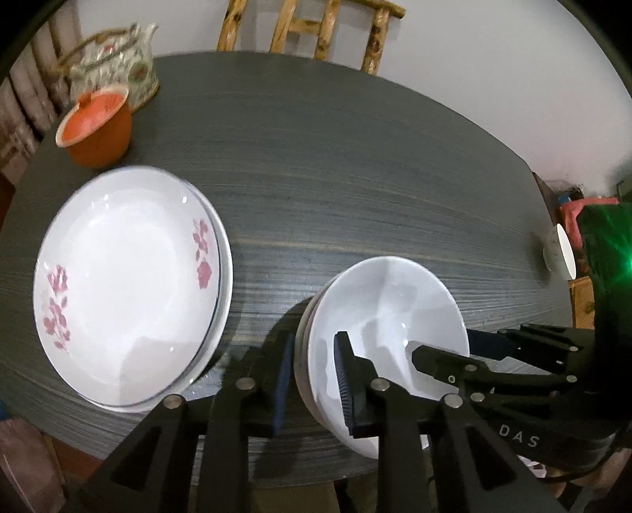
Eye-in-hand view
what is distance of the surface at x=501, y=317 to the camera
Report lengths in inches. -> 9.4 in
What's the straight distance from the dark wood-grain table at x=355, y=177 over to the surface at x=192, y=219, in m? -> 0.168 m
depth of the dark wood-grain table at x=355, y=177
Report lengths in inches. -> 9.3 in
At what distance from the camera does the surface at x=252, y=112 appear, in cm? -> 23.5 cm
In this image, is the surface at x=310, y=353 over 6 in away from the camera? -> no
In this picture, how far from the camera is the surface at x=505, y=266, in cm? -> 26.9 cm
